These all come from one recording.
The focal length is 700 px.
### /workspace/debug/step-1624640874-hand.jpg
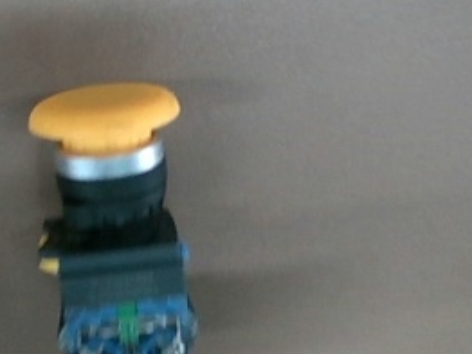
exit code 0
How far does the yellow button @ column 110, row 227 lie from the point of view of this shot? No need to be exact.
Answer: roughly 188 millimeters
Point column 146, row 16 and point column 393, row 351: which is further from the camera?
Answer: point column 393, row 351
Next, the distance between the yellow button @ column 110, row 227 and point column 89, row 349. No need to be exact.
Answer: roughly 34 millimeters
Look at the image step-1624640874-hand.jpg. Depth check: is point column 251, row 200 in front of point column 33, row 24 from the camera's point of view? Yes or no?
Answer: no
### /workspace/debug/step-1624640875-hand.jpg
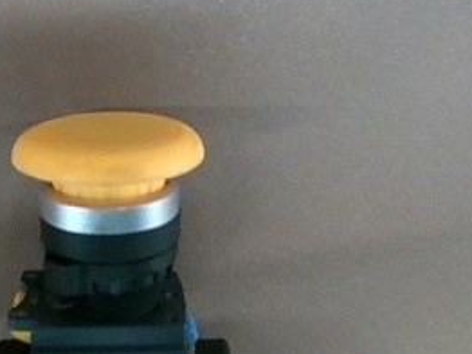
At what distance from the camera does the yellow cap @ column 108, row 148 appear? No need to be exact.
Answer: roughly 144 millimeters
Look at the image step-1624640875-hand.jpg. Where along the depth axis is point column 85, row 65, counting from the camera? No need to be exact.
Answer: roughly 155 millimeters
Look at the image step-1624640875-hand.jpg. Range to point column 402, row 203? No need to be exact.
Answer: roughly 179 millimeters
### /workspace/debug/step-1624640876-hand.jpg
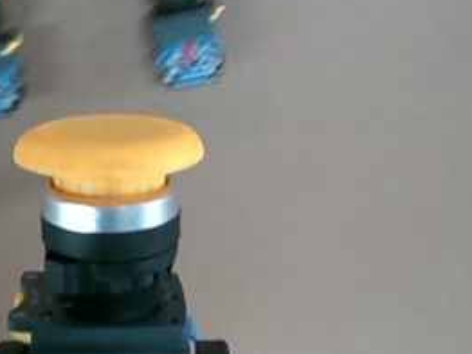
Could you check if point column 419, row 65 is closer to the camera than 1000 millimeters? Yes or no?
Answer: yes
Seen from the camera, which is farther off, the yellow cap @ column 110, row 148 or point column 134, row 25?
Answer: point column 134, row 25
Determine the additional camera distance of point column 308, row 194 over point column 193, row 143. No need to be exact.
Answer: roughly 307 millimeters
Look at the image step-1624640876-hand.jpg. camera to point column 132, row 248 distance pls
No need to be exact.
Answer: roughly 143 millimeters
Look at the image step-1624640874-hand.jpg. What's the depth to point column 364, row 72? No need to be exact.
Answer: roughly 211 millimeters
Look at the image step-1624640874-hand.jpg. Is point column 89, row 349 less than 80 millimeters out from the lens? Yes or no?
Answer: no
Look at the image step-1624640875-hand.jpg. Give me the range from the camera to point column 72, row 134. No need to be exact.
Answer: roughly 148 millimeters
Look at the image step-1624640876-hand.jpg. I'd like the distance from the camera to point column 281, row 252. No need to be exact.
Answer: roughly 472 millimeters
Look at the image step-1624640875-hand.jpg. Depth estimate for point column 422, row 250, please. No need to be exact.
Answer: roughly 183 millimeters
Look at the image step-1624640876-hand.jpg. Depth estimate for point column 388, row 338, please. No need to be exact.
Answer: roughly 517 millimeters
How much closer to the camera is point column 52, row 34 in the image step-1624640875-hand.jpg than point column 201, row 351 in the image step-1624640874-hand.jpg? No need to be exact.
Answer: 74 millimeters
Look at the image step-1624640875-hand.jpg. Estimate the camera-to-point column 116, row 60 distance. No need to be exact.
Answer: roughly 156 millimeters
